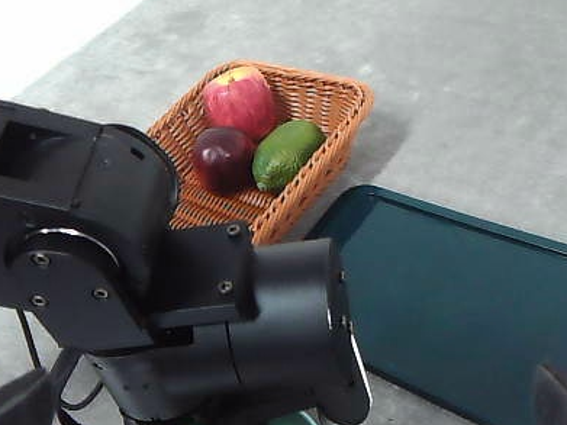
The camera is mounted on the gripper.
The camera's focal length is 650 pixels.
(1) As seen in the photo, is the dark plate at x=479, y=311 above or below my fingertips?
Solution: above
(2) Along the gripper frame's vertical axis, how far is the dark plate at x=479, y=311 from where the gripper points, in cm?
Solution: down 15.9
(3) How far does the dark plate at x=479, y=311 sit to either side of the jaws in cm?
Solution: right 13.7
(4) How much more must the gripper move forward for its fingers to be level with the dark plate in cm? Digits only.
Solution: 32.5
